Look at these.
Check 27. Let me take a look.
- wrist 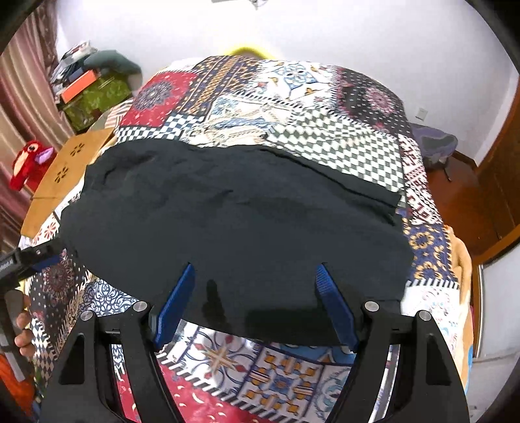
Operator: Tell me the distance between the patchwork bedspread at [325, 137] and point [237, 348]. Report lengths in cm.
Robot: 36.2 centimeters
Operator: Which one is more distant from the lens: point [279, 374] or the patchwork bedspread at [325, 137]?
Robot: The patchwork bedspread at [325, 137]
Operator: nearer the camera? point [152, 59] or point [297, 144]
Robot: Point [297, 144]
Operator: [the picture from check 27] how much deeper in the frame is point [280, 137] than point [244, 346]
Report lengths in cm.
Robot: 13.5 centimeters
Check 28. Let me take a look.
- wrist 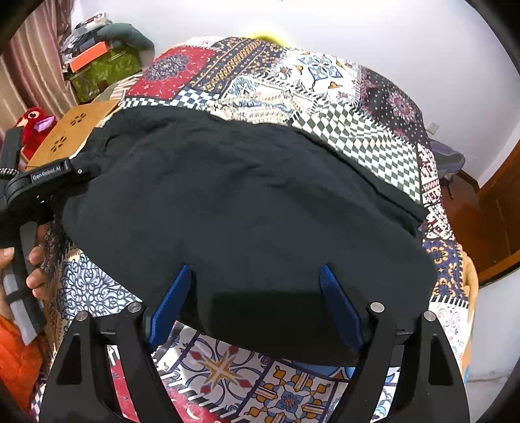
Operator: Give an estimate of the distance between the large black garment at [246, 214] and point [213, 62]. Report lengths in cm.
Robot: 42.9 centimeters
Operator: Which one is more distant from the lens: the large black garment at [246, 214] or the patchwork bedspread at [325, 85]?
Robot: The patchwork bedspread
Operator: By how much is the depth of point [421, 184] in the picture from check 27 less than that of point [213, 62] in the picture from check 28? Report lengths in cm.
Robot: 6.5 centimeters
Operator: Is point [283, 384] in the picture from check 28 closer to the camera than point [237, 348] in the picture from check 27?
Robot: Yes
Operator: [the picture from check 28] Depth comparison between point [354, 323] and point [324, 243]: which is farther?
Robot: Point [324, 243]
